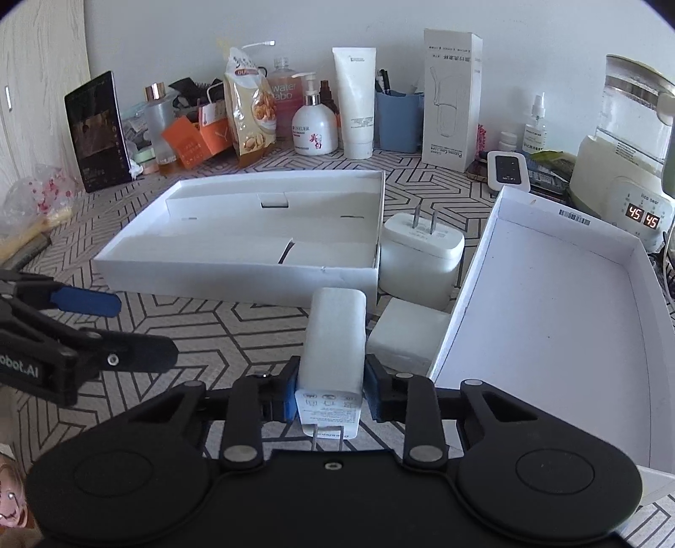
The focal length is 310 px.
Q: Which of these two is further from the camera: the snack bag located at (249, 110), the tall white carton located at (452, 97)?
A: the snack bag
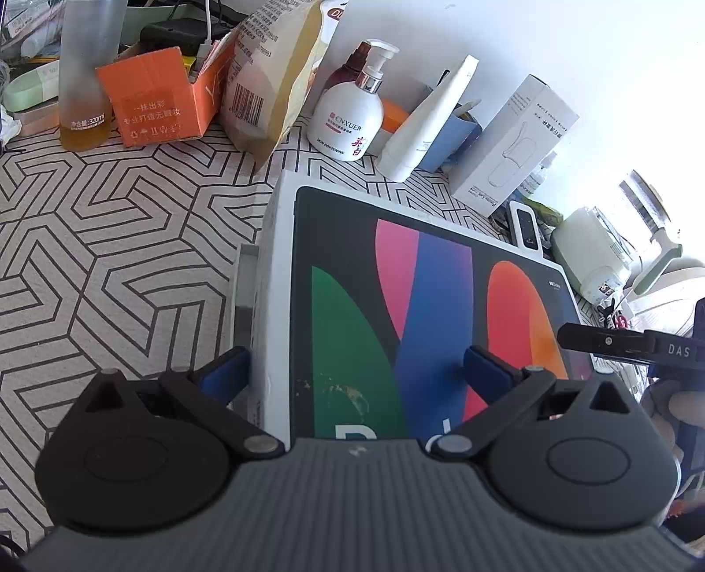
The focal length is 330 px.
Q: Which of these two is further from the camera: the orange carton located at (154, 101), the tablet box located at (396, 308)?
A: the orange carton
